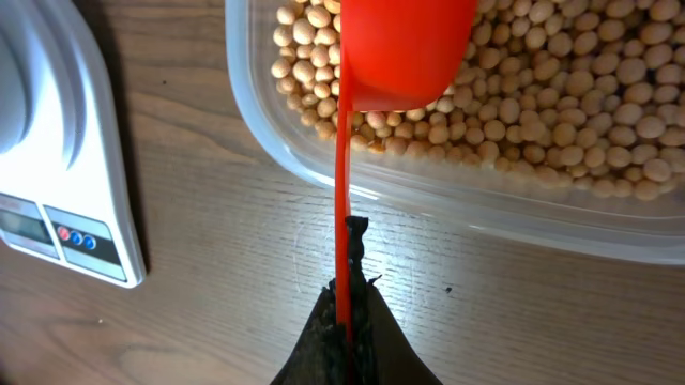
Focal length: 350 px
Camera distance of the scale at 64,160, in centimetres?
21.5cm

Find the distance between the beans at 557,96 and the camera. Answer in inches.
4.3in

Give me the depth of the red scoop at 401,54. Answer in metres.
0.085m

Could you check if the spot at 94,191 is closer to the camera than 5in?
Nope

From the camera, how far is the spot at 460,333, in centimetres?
19.6cm

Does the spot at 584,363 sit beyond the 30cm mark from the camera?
Nope

